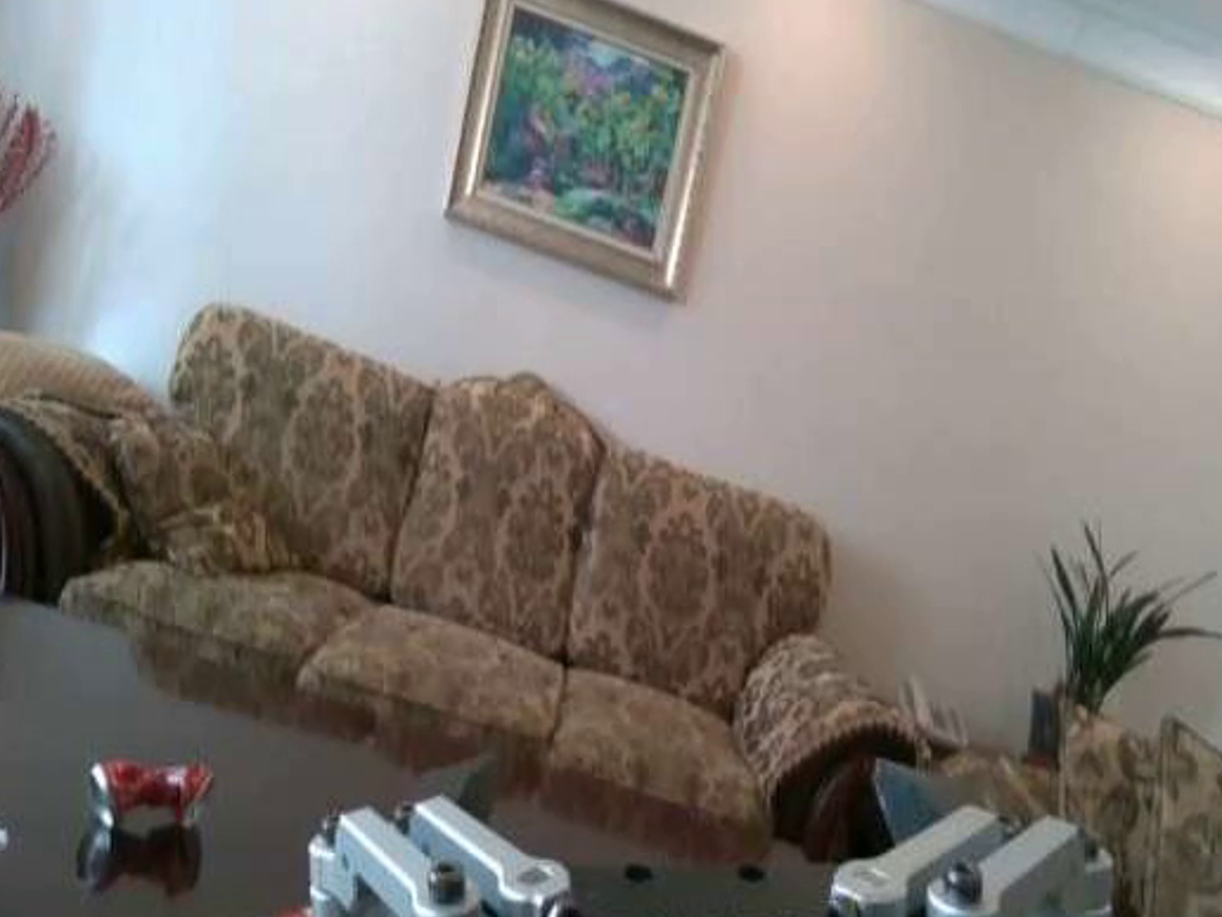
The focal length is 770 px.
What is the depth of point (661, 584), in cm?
230.4
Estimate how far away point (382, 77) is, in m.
2.541
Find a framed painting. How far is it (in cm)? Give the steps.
Location: (590, 103)
Edge pixels: (468, 105), (703, 151)
Apparent size = sqrt((703 - 468)**2 + (151 - 105)**2) = 239 px
Real size ~ 78.7 cm
Depth = focal length * real size / apparent size = 770 * 78.7 / 239 = 253.6 cm
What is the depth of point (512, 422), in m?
2.358
